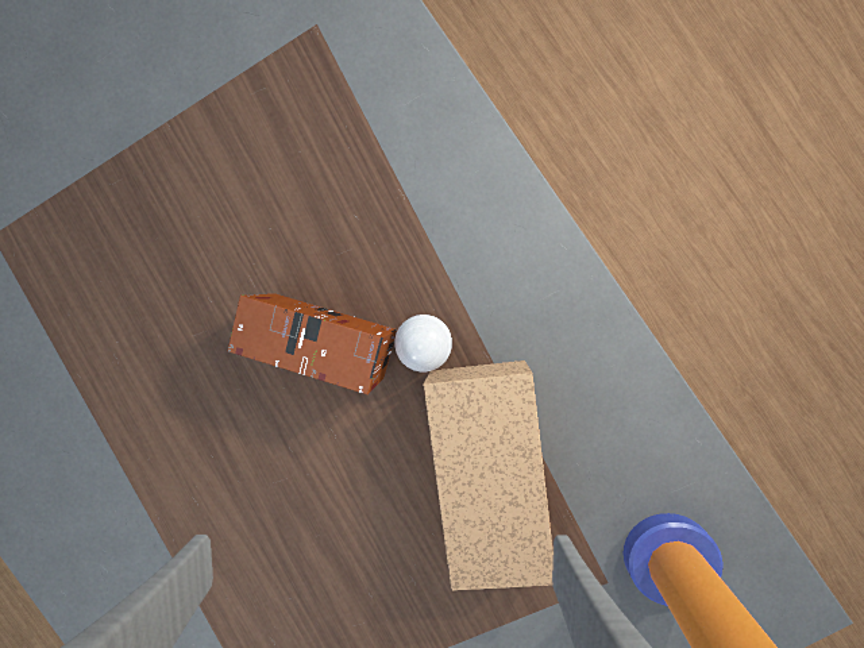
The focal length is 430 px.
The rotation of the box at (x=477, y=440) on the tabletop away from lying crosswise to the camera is 82 degrees.
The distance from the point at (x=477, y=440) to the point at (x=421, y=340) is 0.10 meters.
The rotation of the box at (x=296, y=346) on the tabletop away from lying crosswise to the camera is 16 degrees.
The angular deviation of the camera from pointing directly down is 8 degrees.
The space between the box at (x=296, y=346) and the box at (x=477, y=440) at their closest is 0.05 meters.
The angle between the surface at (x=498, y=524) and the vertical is 90 degrees.
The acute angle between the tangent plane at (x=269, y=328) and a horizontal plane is 0 degrees.
